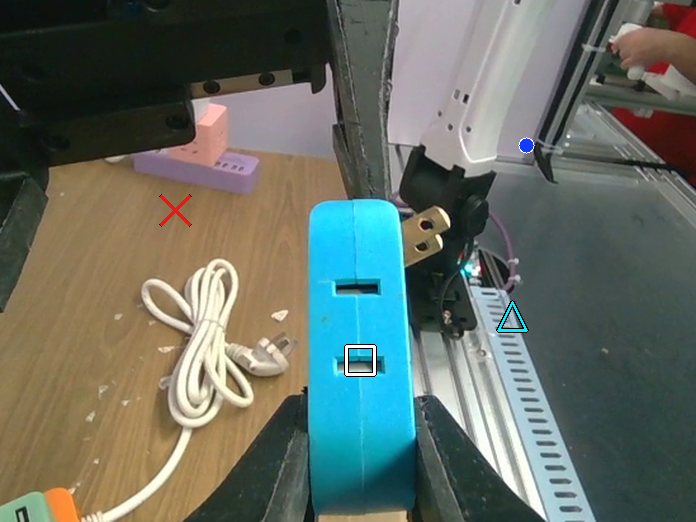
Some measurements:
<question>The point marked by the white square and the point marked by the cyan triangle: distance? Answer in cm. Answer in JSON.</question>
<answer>{"result_cm": 49.8}</answer>
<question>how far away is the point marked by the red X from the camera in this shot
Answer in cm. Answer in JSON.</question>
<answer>{"result_cm": 60.2}</answer>
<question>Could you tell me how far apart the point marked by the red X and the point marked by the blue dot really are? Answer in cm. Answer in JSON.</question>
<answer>{"result_cm": 57.8}</answer>
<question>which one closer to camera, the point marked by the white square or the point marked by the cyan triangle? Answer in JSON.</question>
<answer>{"result": "point marked by the white square"}</answer>
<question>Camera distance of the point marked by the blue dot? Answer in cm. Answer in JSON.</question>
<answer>{"result_cm": 83.3}</answer>
